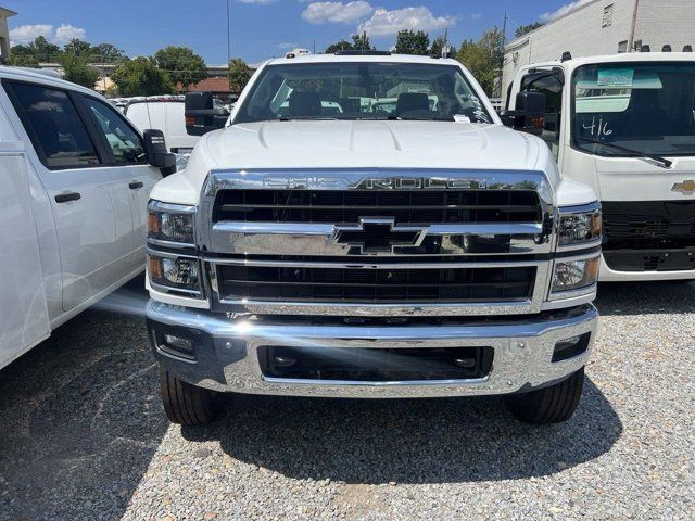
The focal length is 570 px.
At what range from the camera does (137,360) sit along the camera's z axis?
402cm

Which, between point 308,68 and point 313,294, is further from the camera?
point 308,68

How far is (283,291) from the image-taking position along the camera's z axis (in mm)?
2508

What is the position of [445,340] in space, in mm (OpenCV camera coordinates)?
(418, 340, 2438)

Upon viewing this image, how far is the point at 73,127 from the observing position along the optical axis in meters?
4.14

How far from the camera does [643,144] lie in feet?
16.9

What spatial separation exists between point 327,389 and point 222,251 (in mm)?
752

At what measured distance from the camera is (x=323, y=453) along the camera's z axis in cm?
295

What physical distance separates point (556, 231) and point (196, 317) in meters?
1.61

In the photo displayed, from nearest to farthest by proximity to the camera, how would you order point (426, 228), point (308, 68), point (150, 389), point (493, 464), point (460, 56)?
point (426, 228)
point (493, 464)
point (150, 389)
point (308, 68)
point (460, 56)

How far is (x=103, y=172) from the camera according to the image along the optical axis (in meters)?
4.27

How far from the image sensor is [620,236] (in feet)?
16.2

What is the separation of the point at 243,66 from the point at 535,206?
77056mm

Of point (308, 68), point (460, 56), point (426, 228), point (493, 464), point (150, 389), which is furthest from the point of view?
point (460, 56)

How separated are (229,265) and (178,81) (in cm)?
8331

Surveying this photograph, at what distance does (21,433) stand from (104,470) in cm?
68

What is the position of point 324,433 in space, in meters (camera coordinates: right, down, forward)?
(-0.13, 0.94, 3.12)

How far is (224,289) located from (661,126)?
468cm

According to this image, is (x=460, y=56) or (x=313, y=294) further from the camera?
(x=460, y=56)

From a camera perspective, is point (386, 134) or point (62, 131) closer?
point (386, 134)

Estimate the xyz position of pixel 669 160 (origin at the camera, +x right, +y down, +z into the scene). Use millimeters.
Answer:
(2714, -847, 4828)

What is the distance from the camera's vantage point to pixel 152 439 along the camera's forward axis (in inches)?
120

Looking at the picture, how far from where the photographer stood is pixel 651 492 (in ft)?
8.75
